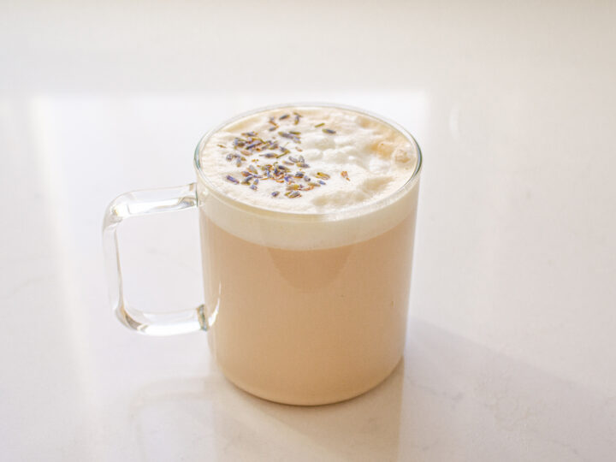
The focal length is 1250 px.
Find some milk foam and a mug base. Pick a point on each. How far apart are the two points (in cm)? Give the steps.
Milk foam: pixel (317, 156), depth ≈ 49.6 cm
Mug base: pixel (307, 398), depth ≈ 49.7 cm
Gap across the image ≈ 9.6 cm
Depth gap = 49.7 − 49.6 = 0.1 cm
Total distance = √(gap across the image² + depth gap²) = √(9.6² + 0.1²) = 9.6 cm
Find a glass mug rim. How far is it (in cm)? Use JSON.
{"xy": [299, 215], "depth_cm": 45.7}
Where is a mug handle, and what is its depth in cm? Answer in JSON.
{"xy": [115, 269], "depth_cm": 50.9}
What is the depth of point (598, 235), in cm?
59.9
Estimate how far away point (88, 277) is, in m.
0.58
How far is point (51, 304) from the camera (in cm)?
56.2
